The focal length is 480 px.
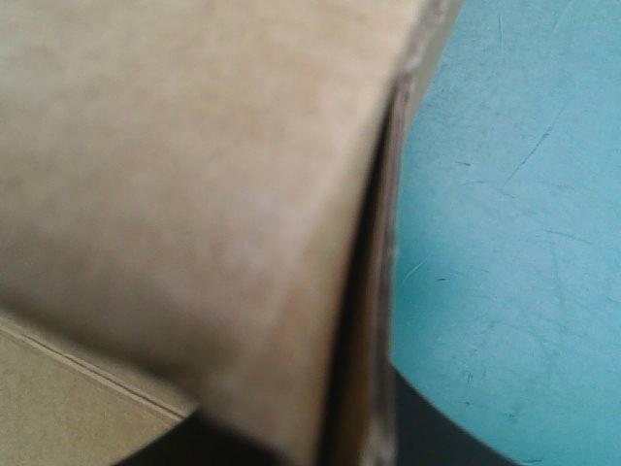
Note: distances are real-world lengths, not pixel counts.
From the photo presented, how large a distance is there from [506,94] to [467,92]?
16 mm

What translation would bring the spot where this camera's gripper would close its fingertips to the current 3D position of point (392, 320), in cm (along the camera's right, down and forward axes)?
(3.7, 1.9, 10.0)

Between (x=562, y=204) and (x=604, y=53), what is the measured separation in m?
0.066

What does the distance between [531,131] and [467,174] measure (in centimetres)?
3.2

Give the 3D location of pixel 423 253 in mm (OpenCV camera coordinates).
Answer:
(52, 20, 220)

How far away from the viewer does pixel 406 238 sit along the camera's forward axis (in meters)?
0.221

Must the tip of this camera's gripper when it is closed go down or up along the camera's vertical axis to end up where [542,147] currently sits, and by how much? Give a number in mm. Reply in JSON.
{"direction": "up", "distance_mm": 60}

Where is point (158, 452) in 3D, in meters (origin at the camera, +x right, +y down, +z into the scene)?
(-0.019, 0.031, 0.061)

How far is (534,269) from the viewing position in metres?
0.212

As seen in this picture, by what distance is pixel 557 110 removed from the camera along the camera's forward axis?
8.25 inches

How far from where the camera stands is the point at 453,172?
8.55 inches

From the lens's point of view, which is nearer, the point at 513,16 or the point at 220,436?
the point at 220,436

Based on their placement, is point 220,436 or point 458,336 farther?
point 458,336

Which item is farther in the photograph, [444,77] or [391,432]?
[444,77]

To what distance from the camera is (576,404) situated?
0.211 meters

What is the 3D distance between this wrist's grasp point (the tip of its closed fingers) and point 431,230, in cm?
11.3

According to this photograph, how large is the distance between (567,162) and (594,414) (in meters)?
0.110

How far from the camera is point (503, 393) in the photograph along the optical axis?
8.52 inches

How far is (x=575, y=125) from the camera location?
0.684 feet

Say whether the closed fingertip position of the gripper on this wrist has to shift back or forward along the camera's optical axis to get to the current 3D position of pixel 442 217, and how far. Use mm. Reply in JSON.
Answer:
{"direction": "forward", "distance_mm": 96}

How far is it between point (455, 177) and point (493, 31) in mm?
66

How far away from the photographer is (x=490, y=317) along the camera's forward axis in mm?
216

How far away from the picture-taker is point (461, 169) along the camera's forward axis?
0.217 m

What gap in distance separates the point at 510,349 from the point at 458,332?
0.076 ft

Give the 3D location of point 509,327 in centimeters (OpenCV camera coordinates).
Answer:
(8.9, 5.2, 21.5)
